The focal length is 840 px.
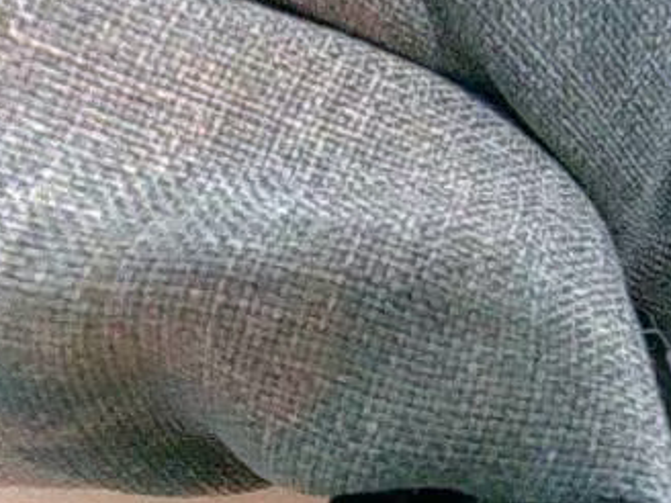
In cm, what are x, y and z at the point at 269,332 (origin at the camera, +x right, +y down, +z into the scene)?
(-0.4, 0.5, 5.8)

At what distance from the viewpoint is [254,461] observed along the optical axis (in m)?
0.064

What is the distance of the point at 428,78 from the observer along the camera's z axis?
0.063 metres

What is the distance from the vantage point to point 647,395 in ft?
0.199

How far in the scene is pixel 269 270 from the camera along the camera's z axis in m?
0.057

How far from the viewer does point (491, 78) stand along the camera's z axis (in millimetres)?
64

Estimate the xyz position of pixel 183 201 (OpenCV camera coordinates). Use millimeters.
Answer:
(-10, -3, 59)

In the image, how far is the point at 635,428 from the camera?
0.059 metres

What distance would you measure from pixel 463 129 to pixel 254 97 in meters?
0.015

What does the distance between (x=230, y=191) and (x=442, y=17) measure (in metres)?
0.021

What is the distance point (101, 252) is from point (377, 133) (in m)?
0.021

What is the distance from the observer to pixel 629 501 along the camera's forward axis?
0.059m

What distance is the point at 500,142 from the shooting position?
0.062 meters

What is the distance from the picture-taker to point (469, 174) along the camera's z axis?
0.059m

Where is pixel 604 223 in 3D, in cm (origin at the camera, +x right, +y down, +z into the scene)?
(2.2, -0.2, 6.6)

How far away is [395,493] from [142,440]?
0.021 m

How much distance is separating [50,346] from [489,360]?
31 mm
